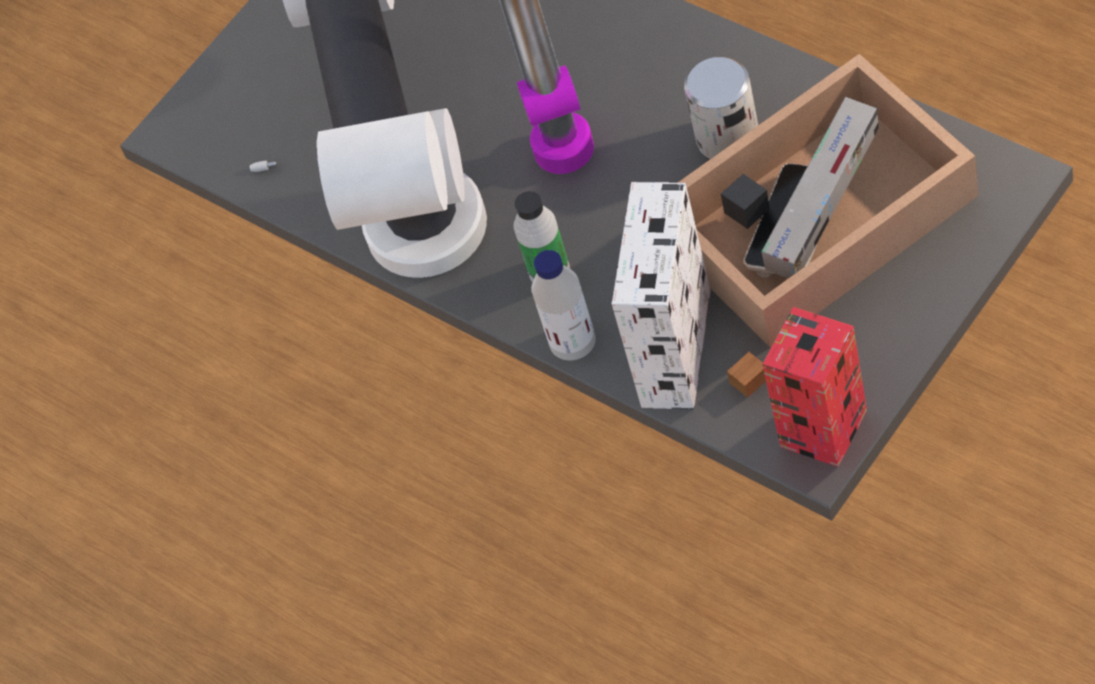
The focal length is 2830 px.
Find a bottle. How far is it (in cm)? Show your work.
Location: (562, 308)
Endpoints: (538, 311), (583, 297)
Size in pixels = sqrt((583 - 538)^2 + (311 - 297)^2) = 47 px
Actual size: about 5.2 cm
Distance = focal length * actual size / size in pixels = 2830 * 5.2 / 47 = 313.1 cm
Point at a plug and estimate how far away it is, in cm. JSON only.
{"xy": [262, 166], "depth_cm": 337.5}
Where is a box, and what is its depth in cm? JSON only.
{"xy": [815, 386], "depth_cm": 289.2}
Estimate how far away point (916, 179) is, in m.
3.201
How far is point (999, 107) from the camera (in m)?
4.384
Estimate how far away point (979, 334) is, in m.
4.164
